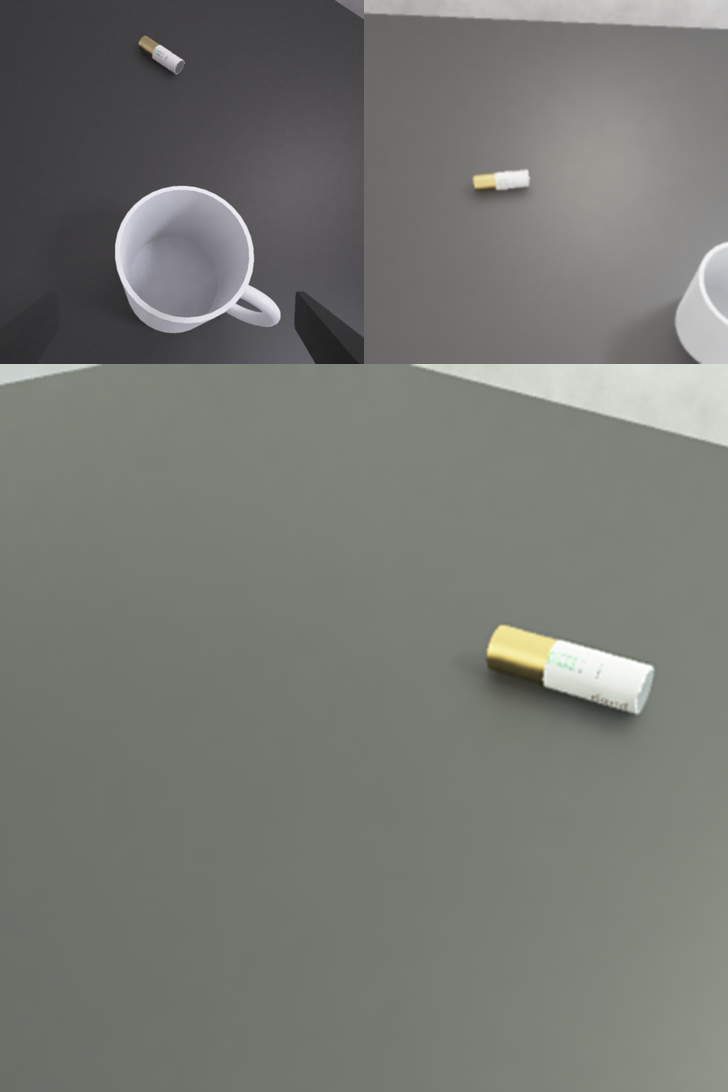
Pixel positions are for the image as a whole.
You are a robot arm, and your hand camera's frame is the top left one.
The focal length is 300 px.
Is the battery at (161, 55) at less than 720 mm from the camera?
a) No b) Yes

b) Yes

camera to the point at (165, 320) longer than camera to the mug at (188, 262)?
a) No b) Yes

a) No

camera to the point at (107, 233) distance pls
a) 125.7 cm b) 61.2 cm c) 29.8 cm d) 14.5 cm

c) 29.8 cm

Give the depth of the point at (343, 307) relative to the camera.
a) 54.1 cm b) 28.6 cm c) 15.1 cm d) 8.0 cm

b) 28.6 cm

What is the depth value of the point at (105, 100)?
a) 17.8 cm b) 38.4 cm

b) 38.4 cm

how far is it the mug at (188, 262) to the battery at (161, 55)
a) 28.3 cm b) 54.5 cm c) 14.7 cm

a) 28.3 cm

